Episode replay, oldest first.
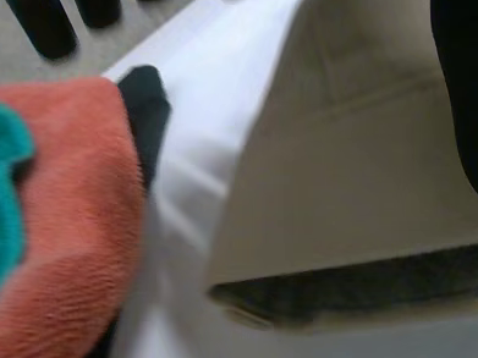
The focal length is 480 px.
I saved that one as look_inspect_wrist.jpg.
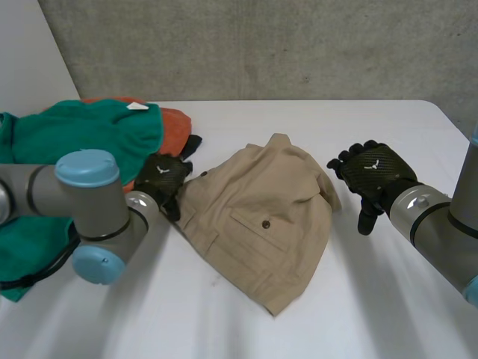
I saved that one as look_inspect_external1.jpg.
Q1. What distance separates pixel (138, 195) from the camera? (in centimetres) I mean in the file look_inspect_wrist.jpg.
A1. approx. 20.5 cm

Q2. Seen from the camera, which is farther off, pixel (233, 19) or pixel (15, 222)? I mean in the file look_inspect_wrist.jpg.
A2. pixel (233, 19)

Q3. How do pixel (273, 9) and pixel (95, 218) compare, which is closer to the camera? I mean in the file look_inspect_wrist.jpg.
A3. pixel (95, 218)

